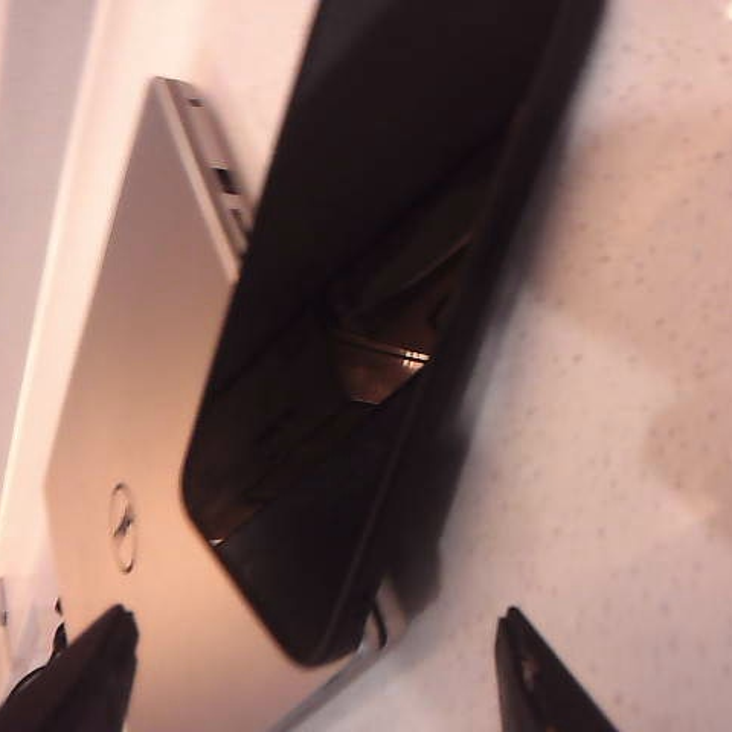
Give the along-axis distance from the fingertip plane to the flat black phone at pixel <346, 351>.
0.086 metres
